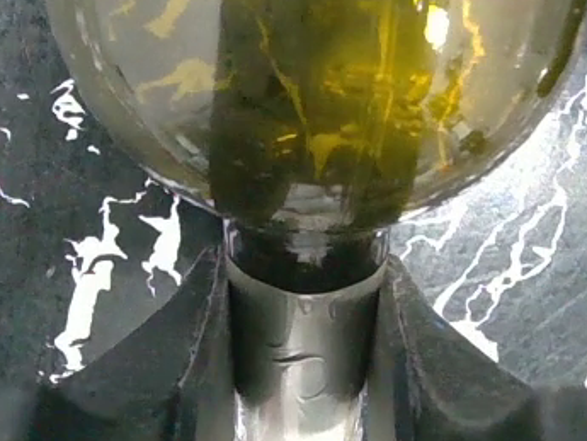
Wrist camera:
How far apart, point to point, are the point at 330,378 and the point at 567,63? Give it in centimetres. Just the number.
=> 7
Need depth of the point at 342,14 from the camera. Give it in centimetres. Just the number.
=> 7
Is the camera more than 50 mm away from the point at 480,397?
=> yes
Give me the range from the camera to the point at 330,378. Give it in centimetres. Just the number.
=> 13
